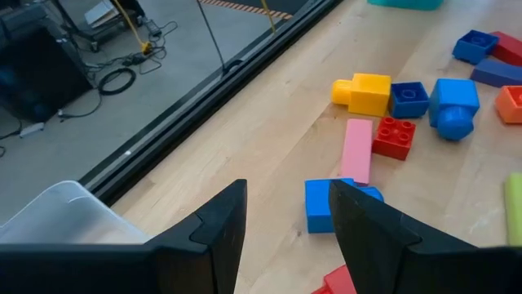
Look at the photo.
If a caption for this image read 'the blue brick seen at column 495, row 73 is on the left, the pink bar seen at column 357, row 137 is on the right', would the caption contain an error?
Yes.

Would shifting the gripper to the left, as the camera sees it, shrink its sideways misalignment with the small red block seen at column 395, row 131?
No.

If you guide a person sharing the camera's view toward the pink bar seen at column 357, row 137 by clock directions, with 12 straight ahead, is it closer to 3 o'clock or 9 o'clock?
3 o'clock.

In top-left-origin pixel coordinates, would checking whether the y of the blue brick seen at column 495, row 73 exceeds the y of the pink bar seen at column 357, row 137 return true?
No.

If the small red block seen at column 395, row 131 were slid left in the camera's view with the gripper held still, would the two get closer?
Yes.

